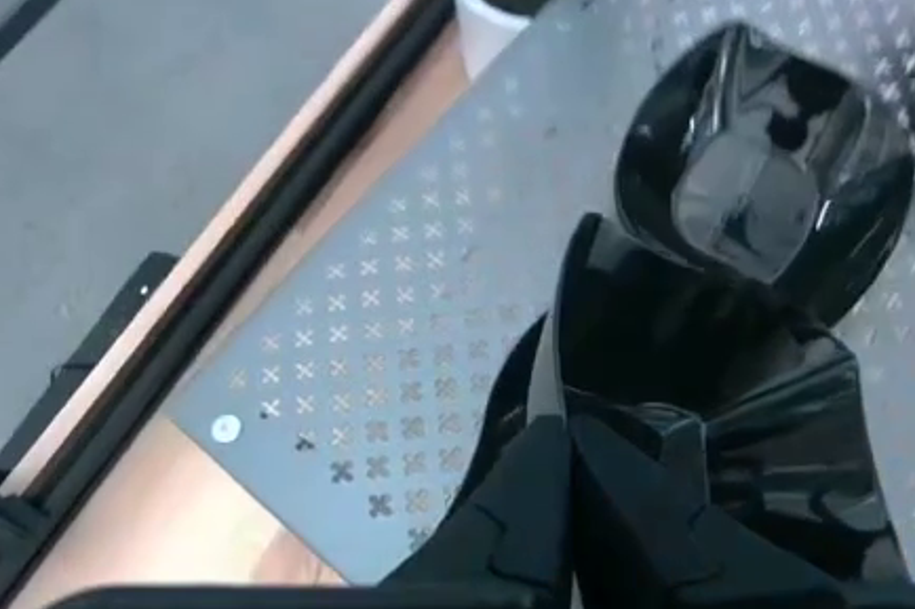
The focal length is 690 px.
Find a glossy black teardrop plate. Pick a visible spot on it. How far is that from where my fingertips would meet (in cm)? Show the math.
Where the fingertips would meet: at (569, 452), depth ≈ 11.0 cm
Glossy black teardrop plate: at (766, 159), depth ≈ 21.5 cm
Ahead = object depth - fingertip depth = 21.5 - 11.0 = 10.5 cm
Right of the fingertips ≈ 7.2 cm
Down from the fingertips ≈ -7.4 cm
Straight-line distance = sqrt(ahead^2 + right^2 + down^2) = sqrt(10.5^2 + 7.2^2 + (-7.4)^2) = 14.7 cm
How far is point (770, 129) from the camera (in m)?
0.217
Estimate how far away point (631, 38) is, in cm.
26.1
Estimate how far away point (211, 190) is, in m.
1.424
